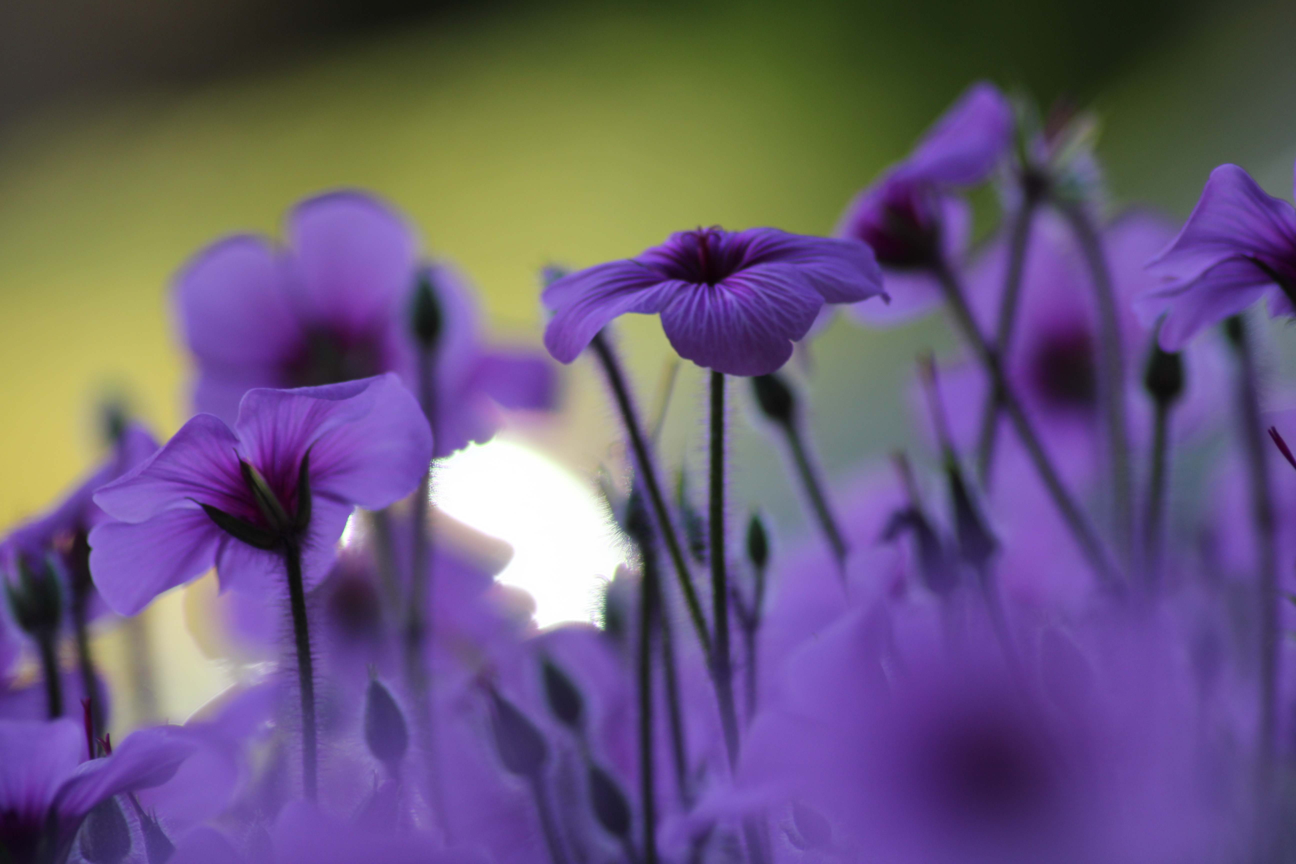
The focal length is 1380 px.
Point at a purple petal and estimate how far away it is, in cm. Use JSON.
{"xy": [341, 438], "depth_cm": 13.1}
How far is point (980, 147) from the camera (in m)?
0.166
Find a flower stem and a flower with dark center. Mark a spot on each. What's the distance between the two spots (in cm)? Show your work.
Flower stem: pixel (1264, 536), depth ≈ 15.5 cm
Flower with dark center: pixel (717, 295), depth ≈ 12.9 cm
Gap in the image plane ≈ 6.7 cm
Depth gap = 15.5 − 12.9 = 2.6 cm
Distance = √(gap in the image plane² + depth gap²) = √(6.7² + 2.6²) = 7.2 cm
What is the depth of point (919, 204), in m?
0.184
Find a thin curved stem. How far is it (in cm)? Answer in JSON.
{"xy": [719, 565], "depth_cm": 12.9}
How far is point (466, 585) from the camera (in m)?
0.202
